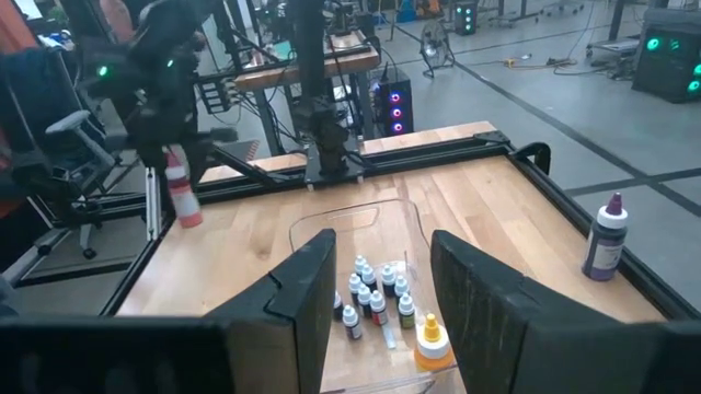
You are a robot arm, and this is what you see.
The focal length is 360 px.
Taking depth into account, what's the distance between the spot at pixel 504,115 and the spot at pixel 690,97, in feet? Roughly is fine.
Around 5 ft
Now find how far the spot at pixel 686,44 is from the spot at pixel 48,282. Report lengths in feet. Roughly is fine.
Around 16 ft
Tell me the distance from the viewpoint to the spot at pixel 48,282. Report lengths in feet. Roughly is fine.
Around 7 ft
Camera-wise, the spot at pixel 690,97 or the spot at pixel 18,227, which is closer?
The spot at pixel 18,227
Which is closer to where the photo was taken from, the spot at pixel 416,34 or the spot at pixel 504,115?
The spot at pixel 504,115
